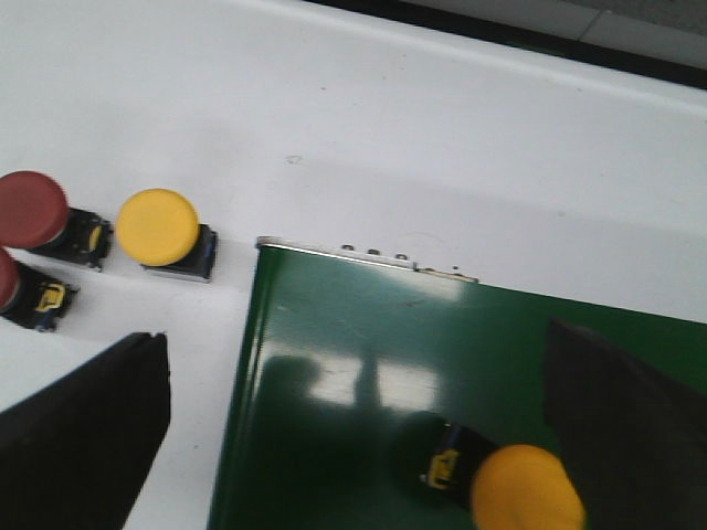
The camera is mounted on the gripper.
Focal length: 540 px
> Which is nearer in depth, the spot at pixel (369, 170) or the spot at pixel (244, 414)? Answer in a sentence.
When the spot at pixel (369, 170) and the spot at pixel (244, 414) are compared by distance to the camera, the closer is the spot at pixel (244, 414).
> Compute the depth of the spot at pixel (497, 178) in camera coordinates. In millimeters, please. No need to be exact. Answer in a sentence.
The z-distance from the camera to the spot at pixel (497, 178) is 367 mm.
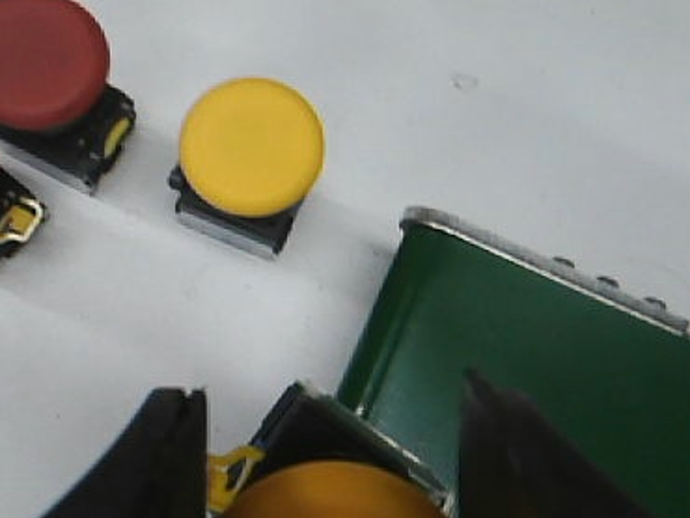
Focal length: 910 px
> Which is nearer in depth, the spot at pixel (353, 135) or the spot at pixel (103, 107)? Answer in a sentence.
When the spot at pixel (353, 135) and the spot at pixel (103, 107) are compared by distance to the camera, the closer is the spot at pixel (103, 107).
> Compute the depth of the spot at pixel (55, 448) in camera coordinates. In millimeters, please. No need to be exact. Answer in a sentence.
The z-distance from the camera to the spot at pixel (55, 448) is 291 mm.
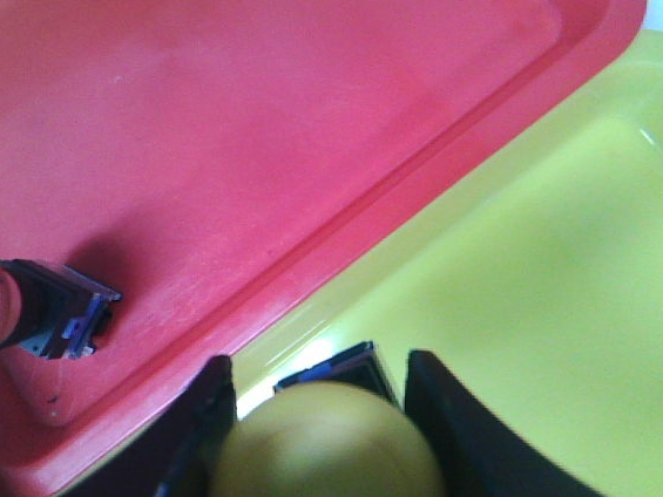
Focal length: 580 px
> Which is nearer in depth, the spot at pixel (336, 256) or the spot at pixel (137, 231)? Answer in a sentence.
When the spot at pixel (336, 256) and the spot at pixel (137, 231) are compared by distance to the camera, the closer is the spot at pixel (336, 256).
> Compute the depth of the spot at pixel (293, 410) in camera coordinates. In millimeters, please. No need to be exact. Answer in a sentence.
The z-distance from the camera to the spot at pixel (293, 410) is 94 mm.
